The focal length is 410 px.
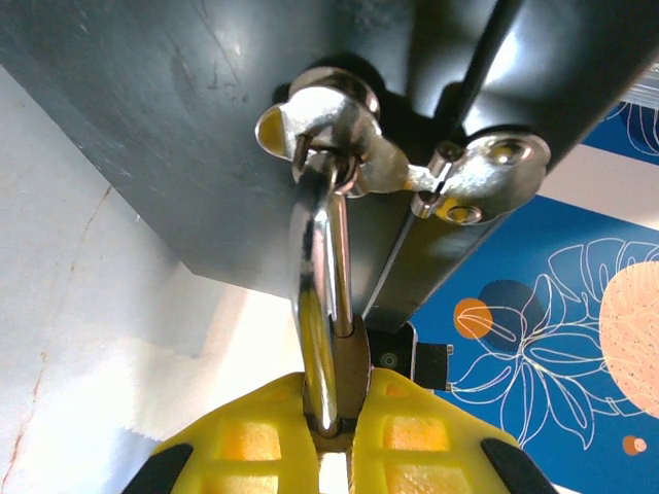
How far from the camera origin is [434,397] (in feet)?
0.248

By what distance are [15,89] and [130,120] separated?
2.4 centimetres

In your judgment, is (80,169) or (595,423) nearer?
(80,169)

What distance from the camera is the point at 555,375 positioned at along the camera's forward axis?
1.978 ft

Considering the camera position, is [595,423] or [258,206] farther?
[595,423]

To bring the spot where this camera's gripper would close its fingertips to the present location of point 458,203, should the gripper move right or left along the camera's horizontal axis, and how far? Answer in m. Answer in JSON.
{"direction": "right", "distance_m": 0.019}

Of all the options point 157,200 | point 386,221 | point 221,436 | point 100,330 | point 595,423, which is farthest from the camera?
point 595,423

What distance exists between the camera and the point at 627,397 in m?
0.595

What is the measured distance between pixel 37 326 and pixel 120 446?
0.308ft

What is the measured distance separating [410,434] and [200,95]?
66 millimetres

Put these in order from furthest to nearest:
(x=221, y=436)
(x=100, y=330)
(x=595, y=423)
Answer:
(x=595, y=423) > (x=100, y=330) > (x=221, y=436)

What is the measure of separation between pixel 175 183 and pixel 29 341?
0.182 ft

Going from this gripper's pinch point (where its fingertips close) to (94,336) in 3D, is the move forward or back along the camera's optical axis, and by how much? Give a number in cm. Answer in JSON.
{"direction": "forward", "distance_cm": 3.4}

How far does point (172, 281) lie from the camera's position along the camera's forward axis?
0.561ft

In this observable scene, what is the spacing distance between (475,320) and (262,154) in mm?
608

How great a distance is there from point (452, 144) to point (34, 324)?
108 mm

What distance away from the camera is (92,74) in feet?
0.222

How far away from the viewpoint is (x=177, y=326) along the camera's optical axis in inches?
7.50

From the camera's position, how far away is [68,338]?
0.379ft

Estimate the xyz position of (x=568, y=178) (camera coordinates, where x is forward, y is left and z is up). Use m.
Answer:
(0.670, -0.398, 0.113)

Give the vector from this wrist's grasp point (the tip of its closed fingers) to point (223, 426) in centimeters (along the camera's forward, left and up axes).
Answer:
(-2.6, 1.9, 0.4)

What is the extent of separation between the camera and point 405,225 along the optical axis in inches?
3.33

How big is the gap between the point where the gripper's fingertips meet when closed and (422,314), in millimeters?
552

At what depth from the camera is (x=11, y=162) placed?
0.082 m

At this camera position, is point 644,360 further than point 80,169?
Yes

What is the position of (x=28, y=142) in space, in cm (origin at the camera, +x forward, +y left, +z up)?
(8.4, 6.3, 2.2)

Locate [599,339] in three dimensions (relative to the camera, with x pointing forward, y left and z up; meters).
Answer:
(0.615, -0.413, -0.142)
